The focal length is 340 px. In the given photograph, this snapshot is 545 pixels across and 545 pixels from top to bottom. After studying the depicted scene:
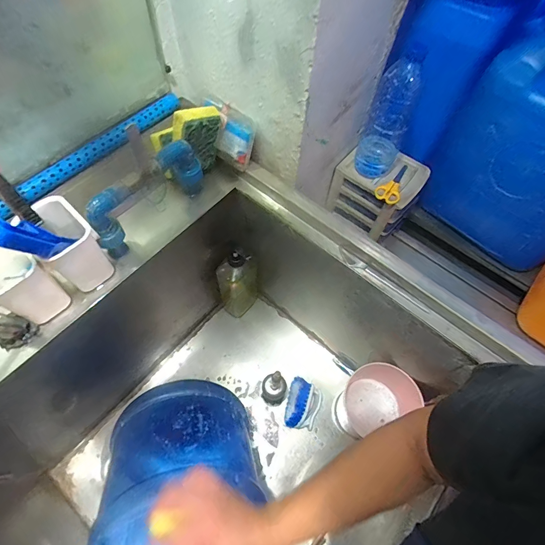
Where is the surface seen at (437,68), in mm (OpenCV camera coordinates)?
(376, -467, 788)

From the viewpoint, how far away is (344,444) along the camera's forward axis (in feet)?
2.640

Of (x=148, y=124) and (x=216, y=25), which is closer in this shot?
(x=216, y=25)

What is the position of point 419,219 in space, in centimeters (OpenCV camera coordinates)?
(39.3, -14.2, 92.3)

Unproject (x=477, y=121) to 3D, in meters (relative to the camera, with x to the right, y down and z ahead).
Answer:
(0.407, -0.298, 0.683)

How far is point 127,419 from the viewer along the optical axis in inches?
23.77

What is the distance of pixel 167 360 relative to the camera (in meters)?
0.894

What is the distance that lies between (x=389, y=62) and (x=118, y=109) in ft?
1.539

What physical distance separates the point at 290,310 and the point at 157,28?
682 millimetres

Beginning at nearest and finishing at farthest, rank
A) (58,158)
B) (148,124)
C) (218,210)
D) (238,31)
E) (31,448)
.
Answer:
1. (238,31)
2. (58,158)
3. (148,124)
4. (218,210)
5. (31,448)

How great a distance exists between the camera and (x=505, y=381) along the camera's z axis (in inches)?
12.04

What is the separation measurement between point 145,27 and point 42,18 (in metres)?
0.145

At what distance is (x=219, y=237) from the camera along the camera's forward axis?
2.524ft

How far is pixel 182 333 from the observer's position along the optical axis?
0.919m

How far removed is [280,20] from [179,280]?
25.29 inches

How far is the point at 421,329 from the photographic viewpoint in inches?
21.45

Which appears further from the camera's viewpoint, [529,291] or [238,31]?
[529,291]

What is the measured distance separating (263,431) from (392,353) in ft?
1.173

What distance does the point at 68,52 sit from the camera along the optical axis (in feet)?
1.485

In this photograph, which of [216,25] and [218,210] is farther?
[218,210]

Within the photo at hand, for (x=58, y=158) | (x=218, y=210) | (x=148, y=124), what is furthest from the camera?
(x=218, y=210)

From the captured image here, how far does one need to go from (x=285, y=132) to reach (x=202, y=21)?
0.195 m

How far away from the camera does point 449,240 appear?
0.908 metres
